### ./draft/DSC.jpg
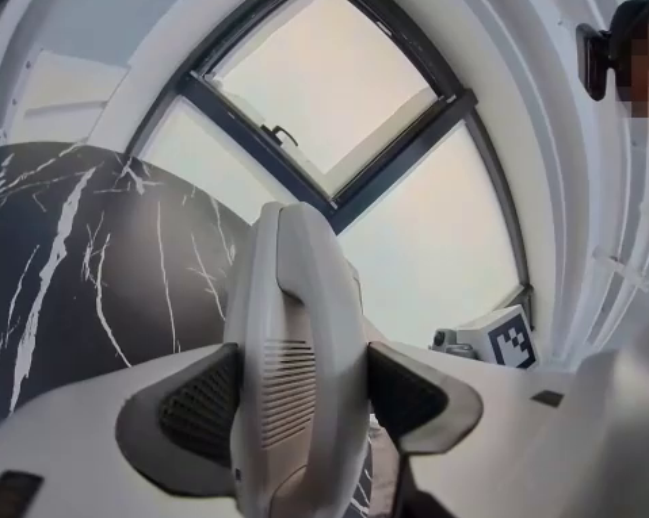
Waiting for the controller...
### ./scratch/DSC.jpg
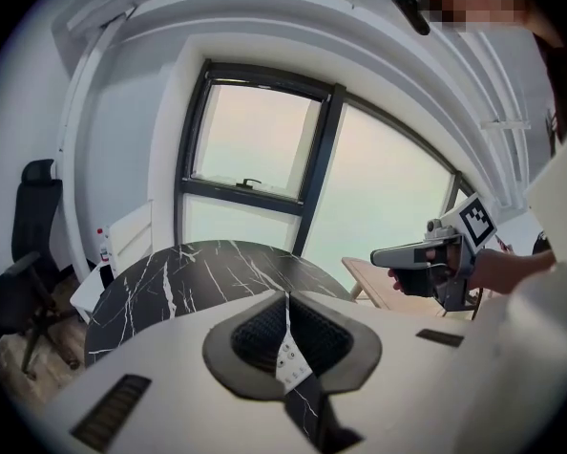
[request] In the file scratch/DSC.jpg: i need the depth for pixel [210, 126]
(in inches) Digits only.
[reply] 31.9
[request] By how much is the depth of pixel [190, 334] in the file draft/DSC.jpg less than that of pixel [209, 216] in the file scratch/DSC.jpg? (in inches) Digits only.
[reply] 30.8
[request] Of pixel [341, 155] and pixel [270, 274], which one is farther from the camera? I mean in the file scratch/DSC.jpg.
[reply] pixel [341, 155]
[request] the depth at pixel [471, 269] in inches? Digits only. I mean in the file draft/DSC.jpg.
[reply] 49.4
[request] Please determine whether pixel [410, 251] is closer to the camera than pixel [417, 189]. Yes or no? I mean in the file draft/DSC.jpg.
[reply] No
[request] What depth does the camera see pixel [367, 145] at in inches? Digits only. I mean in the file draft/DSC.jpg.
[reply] 32.9
